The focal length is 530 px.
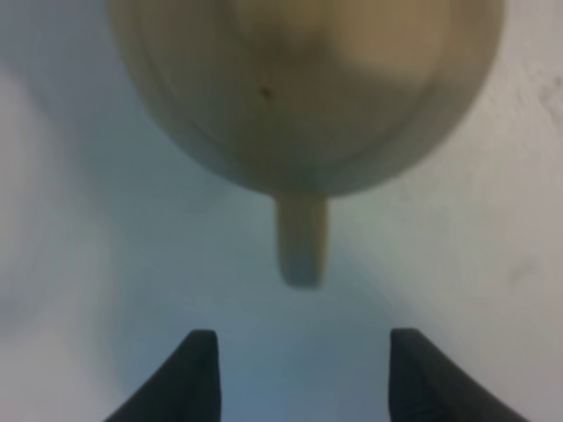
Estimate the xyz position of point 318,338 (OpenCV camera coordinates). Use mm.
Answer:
(16, 58, 239)

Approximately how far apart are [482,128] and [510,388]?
12.5 centimetres

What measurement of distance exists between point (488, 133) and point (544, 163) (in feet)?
0.072

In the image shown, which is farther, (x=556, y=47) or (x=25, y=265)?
(x=25, y=265)

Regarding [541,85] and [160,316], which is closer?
[541,85]

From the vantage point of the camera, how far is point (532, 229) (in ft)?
0.646

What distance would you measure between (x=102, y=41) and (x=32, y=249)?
0.329 feet

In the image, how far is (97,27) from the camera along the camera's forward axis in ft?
0.591

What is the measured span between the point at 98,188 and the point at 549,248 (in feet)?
0.569

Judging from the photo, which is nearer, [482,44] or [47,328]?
[482,44]

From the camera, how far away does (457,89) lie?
0.580 feet

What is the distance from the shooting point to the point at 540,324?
218 mm

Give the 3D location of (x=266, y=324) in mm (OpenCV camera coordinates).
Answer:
(-7, 52, 239)

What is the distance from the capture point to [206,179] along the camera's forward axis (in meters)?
0.205

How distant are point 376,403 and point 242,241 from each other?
0.343ft

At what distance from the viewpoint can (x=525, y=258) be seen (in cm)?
20.3

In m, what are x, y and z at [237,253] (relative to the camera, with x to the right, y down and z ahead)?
(-0.018, 0.018, 0.222)

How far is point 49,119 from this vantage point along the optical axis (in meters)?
0.200

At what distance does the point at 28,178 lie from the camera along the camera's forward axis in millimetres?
214

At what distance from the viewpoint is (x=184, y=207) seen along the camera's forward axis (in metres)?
0.213

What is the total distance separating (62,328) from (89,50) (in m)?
0.136
